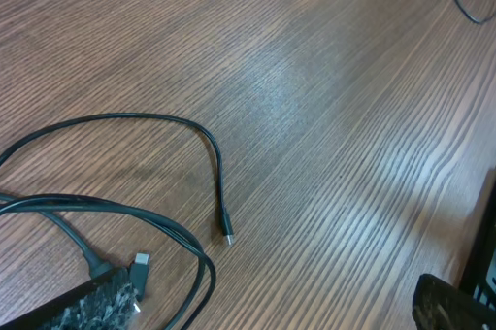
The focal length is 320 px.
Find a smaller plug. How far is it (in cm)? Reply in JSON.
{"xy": [139, 267], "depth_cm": 20.3}
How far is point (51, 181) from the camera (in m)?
0.192
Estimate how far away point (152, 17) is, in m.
0.237
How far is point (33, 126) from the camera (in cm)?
19.1
